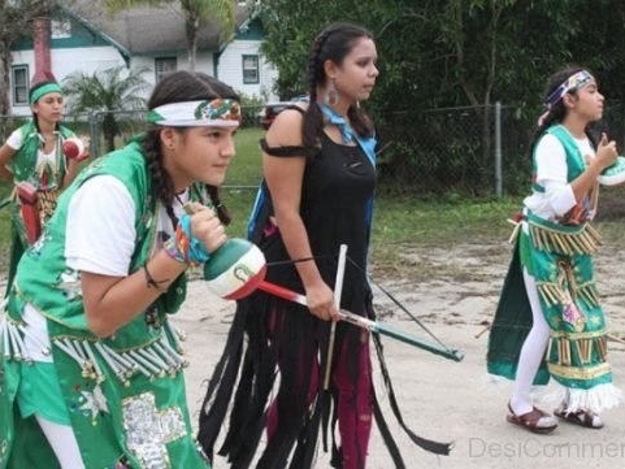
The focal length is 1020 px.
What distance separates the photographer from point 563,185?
4615mm

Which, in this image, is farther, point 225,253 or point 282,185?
point 282,185

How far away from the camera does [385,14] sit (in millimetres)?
13388

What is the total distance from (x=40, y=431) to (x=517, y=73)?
12.1 m

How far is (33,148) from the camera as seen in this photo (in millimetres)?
6862

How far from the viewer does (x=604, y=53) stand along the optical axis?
684 inches

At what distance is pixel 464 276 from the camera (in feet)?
28.7

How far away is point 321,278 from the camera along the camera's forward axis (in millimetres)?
3709

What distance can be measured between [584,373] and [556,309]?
32 centimetres

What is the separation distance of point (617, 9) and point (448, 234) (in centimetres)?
761

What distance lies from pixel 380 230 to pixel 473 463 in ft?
24.1

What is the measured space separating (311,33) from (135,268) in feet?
38.8

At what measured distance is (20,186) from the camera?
6601 mm

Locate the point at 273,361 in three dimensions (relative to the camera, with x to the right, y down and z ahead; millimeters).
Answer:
(-146, 477, 3833)

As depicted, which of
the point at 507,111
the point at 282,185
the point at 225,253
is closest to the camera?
the point at 225,253

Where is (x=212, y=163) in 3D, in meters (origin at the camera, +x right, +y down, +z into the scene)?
(-0.25, -0.18, 2.55)

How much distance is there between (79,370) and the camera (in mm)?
2581

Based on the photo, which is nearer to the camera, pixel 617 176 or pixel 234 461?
pixel 234 461

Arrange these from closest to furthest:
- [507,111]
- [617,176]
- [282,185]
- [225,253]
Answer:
1. [225,253]
2. [282,185]
3. [617,176]
4. [507,111]

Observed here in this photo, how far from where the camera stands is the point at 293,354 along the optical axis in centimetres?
379

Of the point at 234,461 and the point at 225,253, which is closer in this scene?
the point at 225,253

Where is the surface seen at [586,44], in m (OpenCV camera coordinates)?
(4.53, -3.13, 16.79)

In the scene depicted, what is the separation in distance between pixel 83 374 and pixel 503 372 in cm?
297
